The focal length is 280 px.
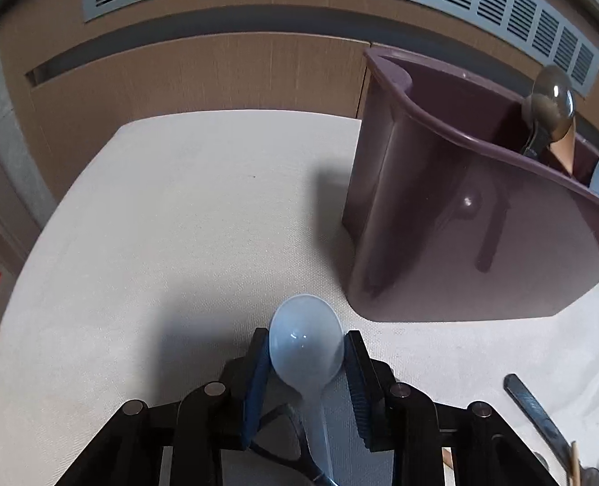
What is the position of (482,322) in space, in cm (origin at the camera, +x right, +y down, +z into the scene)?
(10.8, 4.5, 13.3)

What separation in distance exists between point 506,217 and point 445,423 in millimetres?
65

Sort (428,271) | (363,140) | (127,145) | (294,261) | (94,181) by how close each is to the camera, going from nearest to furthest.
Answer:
(428,271) → (363,140) → (294,261) → (94,181) → (127,145)

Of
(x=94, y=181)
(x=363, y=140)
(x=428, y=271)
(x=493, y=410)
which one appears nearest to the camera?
(x=493, y=410)

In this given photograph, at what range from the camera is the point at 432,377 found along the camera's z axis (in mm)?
114

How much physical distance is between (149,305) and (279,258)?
0.251 feet

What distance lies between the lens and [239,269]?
14.7cm

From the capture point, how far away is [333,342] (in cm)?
11.7

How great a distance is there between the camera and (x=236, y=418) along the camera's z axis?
65 millimetres

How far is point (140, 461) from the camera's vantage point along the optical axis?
45 millimetres

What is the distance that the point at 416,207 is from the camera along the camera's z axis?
0.075m

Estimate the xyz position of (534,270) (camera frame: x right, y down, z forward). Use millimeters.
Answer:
(103, 10, 89)

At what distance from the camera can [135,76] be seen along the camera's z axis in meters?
0.225

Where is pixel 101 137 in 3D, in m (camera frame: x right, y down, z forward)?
(-0.260, -0.145, 0.278)

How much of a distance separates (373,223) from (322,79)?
0.209 m

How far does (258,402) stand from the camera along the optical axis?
0.084 meters

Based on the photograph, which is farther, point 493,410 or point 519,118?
point 519,118

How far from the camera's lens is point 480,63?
0.197 m

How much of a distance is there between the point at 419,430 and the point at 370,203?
0.084m

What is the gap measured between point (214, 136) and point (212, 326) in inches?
6.90

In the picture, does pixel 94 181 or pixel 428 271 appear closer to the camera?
pixel 428 271
